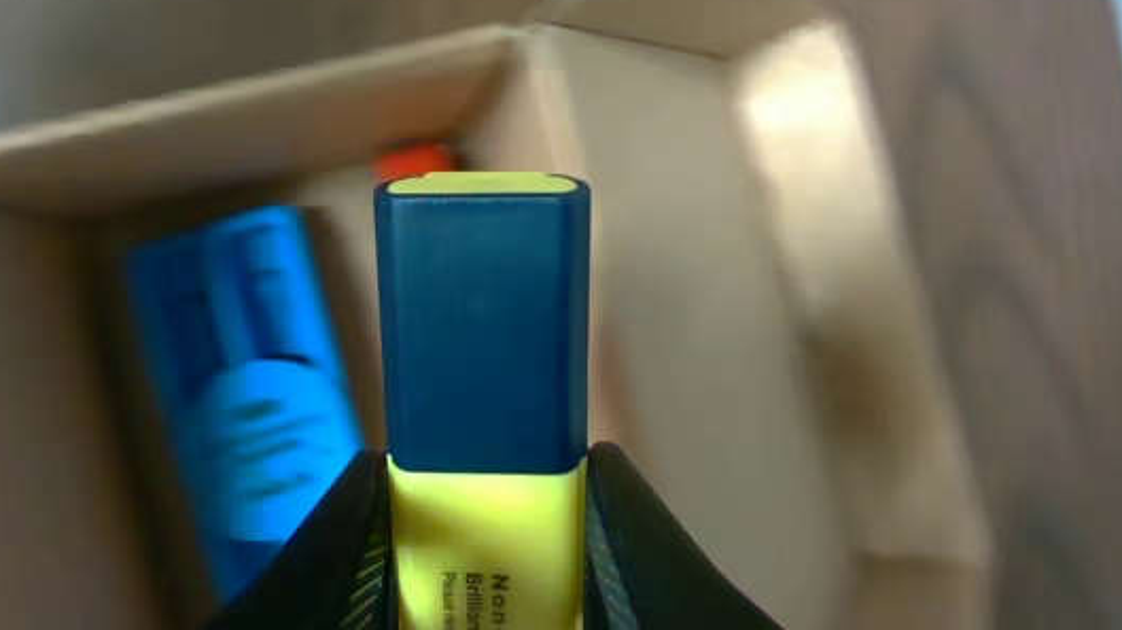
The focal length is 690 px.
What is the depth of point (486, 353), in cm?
7.4
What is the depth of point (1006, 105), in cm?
30.1
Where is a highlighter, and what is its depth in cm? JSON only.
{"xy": [484, 230], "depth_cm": 7.2}
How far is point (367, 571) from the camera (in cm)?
6.4
